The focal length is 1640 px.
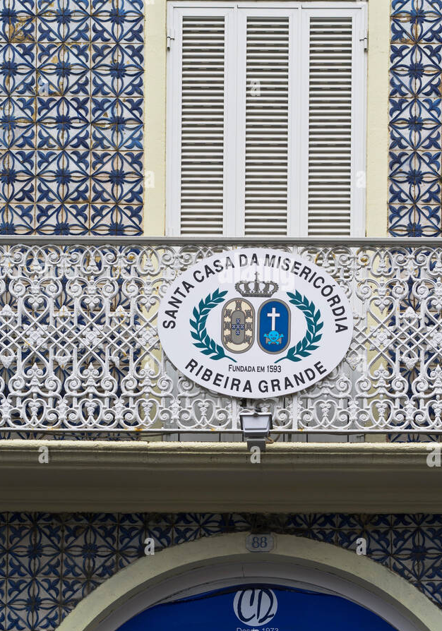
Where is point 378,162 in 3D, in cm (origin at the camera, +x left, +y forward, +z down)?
(-116, 1209, -113)

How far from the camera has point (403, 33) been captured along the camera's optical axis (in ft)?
40.0

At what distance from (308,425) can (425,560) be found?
1.42 metres

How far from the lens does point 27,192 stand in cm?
1216

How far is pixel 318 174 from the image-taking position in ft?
39.8

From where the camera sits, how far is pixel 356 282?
10920 mm

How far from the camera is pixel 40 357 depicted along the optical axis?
11007 millimetres

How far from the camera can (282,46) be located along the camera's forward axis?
40.3ft

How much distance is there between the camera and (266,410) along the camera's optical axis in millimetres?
10649

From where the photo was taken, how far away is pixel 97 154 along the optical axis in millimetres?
12140

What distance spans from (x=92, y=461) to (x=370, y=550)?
6.76ft

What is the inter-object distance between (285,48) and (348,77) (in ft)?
1.70

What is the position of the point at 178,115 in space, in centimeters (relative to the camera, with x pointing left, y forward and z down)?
(31, 1223, -149)

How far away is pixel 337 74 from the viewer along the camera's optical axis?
40.2 ft

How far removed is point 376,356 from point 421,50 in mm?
2705

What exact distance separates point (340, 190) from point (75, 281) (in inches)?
89.7

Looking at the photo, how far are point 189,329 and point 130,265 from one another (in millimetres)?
625

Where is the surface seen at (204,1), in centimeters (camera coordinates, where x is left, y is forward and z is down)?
(12, 1229, -235)
